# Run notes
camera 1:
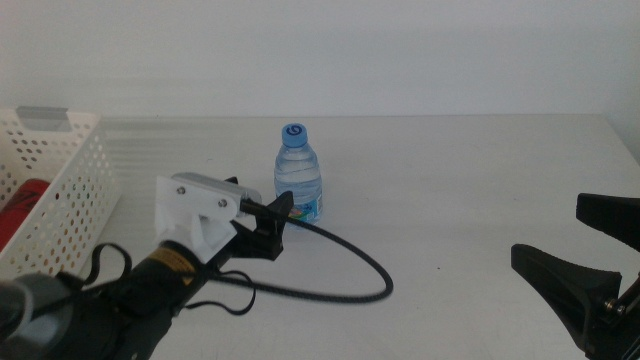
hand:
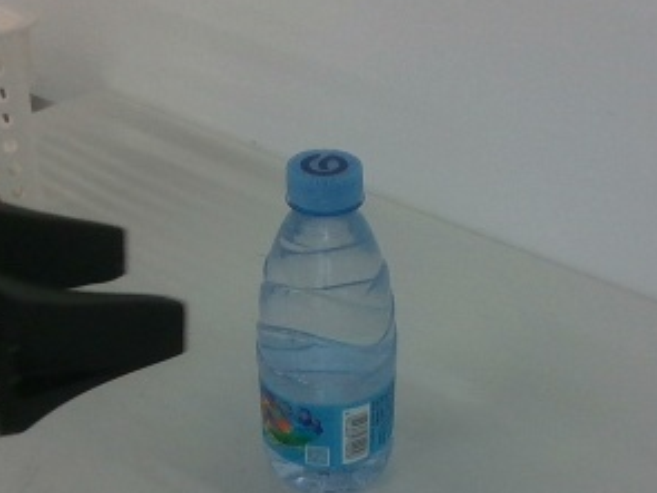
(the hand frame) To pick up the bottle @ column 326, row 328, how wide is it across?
0.061 m
